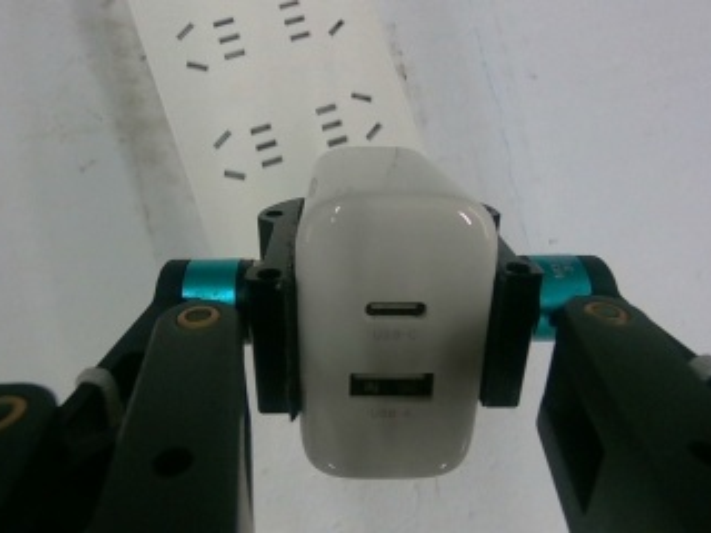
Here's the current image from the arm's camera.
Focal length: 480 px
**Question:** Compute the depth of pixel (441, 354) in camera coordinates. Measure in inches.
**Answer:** 3 inches

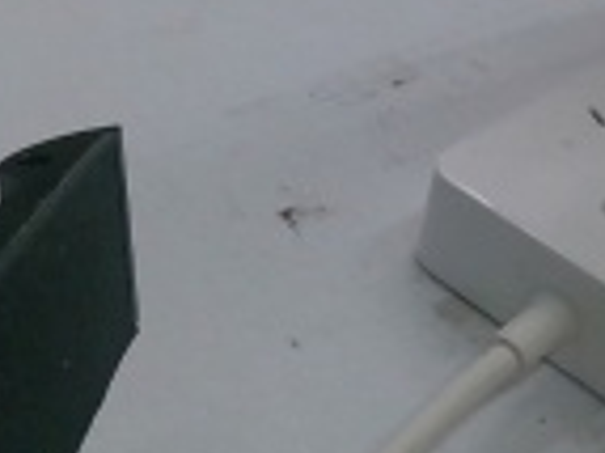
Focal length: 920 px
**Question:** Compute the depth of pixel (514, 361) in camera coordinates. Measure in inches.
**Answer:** 7 inches

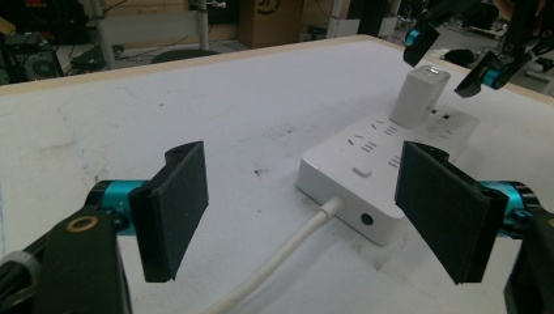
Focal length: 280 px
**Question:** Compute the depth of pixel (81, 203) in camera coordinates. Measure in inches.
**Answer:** 8 inches

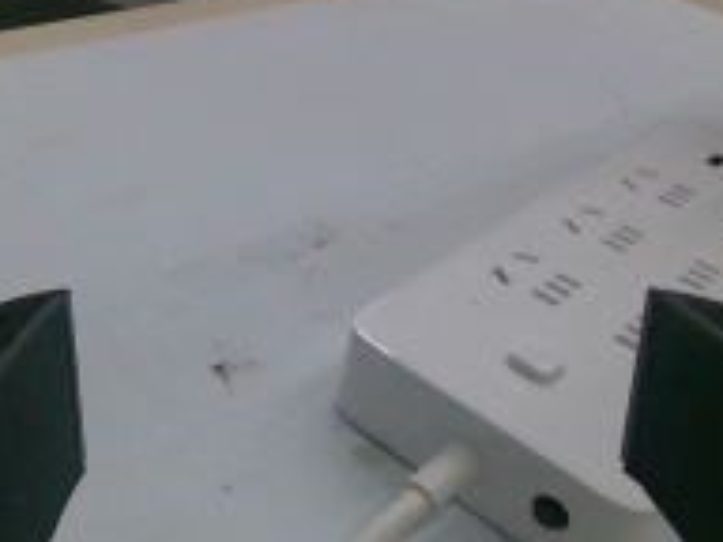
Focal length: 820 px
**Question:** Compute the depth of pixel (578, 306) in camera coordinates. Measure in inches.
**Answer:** 9 inches

